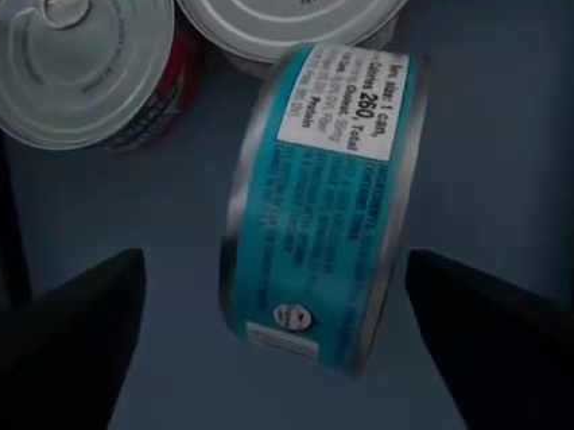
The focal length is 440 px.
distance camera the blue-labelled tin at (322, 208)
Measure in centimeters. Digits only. 9.1
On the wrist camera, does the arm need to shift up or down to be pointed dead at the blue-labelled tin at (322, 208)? up
